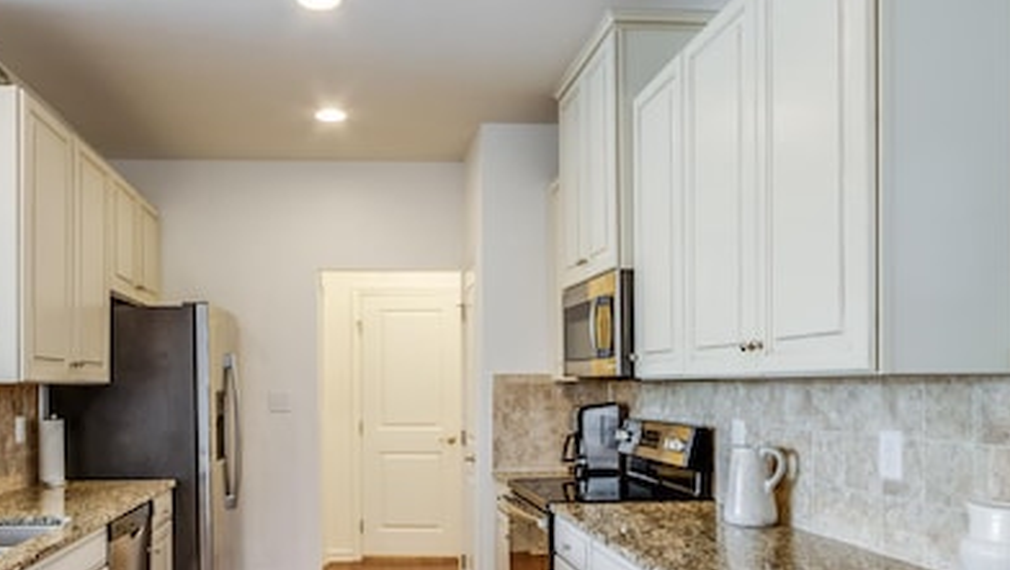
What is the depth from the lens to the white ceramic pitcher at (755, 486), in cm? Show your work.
Edge pixels: (755, 445), (755, 528)
Physical size across the view ≈ 25.2 cm
Size in pixels = 528 - 445 = 83 px
Focal length ≈ 750 px
Depth = focal length · physical size / size in pixels = 750 · 25.2 / 83 = 227.7 cm
